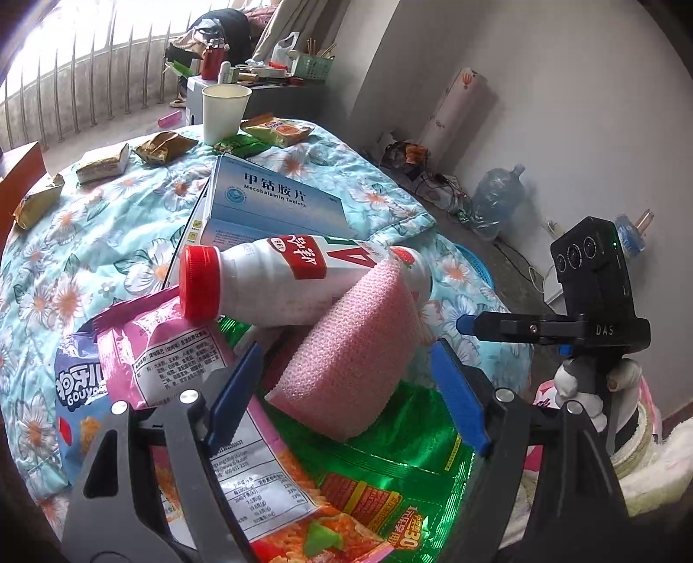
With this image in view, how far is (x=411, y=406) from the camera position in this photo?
0.18 meters

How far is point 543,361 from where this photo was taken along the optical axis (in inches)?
39.45

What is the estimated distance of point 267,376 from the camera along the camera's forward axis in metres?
0.16

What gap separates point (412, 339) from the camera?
0.551 feet

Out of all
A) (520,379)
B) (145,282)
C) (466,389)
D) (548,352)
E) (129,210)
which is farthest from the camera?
(548,352)

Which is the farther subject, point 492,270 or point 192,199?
point 492,270

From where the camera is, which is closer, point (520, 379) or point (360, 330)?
point (360, 330)

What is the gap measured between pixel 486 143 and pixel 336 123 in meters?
0.91

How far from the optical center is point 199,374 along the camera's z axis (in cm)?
12.3

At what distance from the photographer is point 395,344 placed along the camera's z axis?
6.08 inches

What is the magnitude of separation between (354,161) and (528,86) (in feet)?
4.85

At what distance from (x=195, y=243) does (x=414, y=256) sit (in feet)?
0.59

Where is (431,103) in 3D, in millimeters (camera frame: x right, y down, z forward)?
(533, -1108, 1401)

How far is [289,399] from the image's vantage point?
0.12 metres

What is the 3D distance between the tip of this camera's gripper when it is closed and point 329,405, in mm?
36

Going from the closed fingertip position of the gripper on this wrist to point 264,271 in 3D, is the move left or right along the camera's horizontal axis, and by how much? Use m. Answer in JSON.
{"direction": "left", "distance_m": 0.043}

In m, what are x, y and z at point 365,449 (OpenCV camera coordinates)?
(0.012, 0.123, 0.160)

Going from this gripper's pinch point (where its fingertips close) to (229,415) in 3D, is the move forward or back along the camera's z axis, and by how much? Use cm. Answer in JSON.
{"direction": "back", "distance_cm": 5.8}

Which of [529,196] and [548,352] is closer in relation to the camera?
[548,352]

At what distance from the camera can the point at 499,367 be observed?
245 millimetres

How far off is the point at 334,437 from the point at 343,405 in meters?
0.04

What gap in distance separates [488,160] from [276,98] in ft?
4.14

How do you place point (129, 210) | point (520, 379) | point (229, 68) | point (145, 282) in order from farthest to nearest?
point (229, 68), point (520, 379), point (129, 210), point (145, 282)

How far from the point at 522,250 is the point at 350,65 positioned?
60.37 inches

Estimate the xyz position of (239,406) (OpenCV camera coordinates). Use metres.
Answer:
(-0.039, 0.047, 0.082)

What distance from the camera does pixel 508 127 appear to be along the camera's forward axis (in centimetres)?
119.0

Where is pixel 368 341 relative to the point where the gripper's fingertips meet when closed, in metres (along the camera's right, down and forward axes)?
(0.011, 0.000, 0.008)
